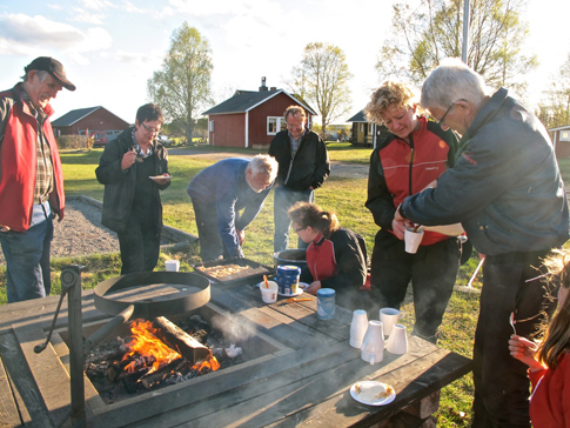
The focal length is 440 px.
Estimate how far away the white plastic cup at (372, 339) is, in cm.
195.7
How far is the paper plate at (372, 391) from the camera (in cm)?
171.8
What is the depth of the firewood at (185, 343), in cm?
250.2
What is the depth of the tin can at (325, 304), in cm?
242.4
